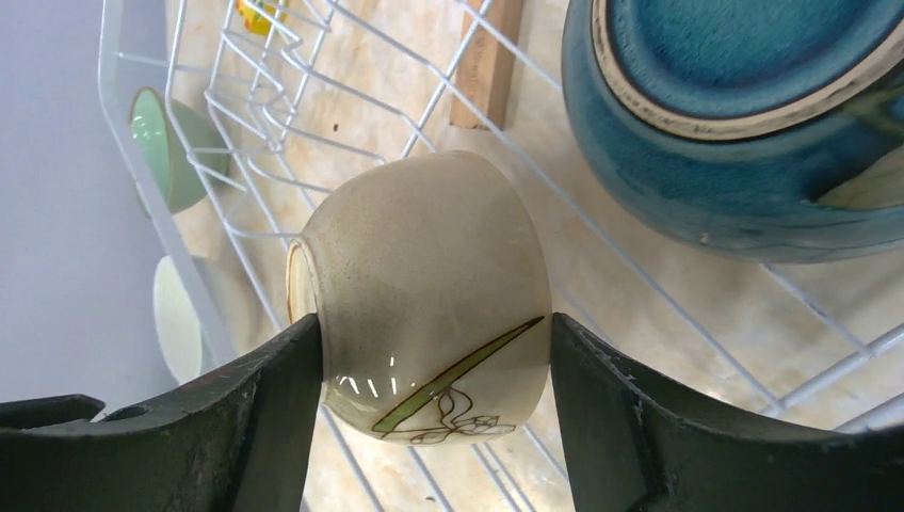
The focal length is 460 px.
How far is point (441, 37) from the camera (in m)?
0.256
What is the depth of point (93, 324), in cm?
58.9
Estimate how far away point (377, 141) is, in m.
0.301
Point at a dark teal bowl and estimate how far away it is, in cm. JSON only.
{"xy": [739, 112], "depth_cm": 8.8}
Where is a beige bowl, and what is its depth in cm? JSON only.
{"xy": [416, 272], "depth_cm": 13.2}
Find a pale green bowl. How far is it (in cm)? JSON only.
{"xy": [180, 175], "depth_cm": 39.9}
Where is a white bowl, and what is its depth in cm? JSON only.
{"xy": [180, 336], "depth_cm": 43.1}
